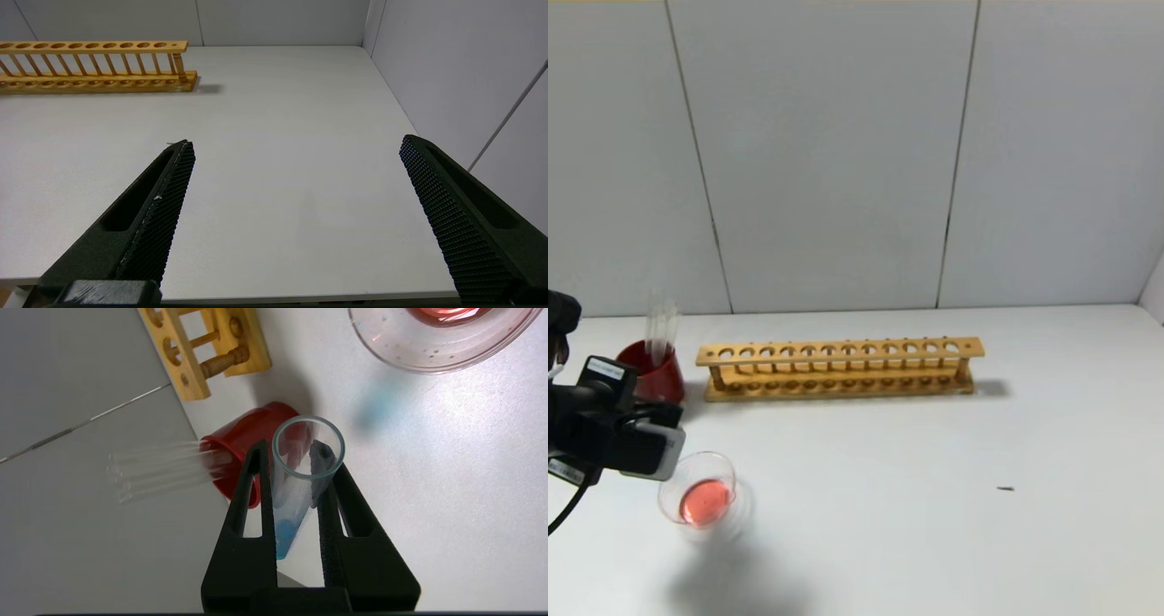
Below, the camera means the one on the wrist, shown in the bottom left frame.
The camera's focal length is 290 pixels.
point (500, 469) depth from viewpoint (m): 0.198
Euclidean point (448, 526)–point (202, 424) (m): 0.346
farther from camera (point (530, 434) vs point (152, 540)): point (152, 540)
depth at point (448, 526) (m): 0.250
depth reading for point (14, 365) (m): 0.303
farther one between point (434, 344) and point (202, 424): point (202, 424)
